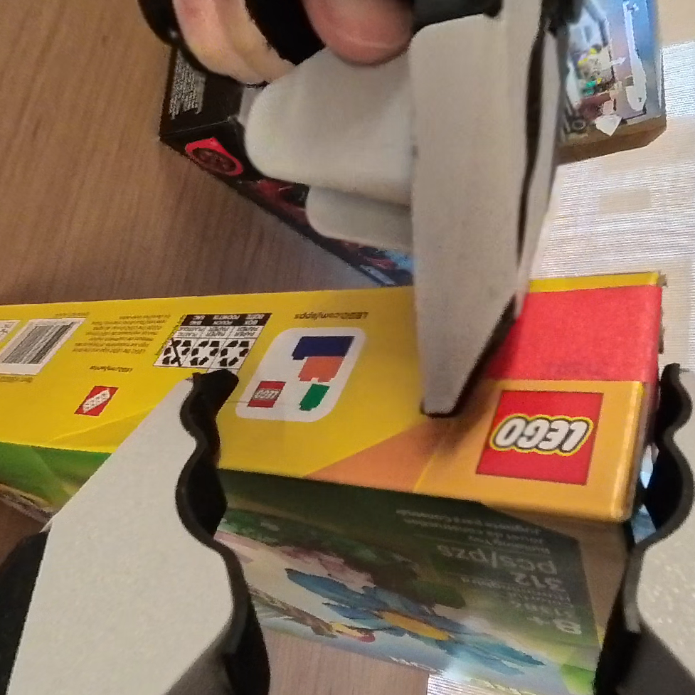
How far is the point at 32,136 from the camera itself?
29.2 centimetres

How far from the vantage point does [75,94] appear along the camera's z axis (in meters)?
0.310

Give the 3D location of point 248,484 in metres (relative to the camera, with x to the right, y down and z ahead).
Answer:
(-0.021, 0.033, 0.134)

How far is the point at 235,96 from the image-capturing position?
12.47 inches

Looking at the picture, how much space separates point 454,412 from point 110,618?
6.3 cm

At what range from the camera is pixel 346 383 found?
0.135 meters

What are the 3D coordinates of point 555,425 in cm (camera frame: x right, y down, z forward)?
(3.9, 1.5, 10.1)

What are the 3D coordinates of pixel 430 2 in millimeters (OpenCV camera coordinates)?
(15, -55, 100)

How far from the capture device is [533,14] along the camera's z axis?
11.5 cm

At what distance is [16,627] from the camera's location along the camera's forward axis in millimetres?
75

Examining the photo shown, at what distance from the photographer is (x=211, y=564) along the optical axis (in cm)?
8.0

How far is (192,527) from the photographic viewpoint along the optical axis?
0.089 m

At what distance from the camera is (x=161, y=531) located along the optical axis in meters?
0.087
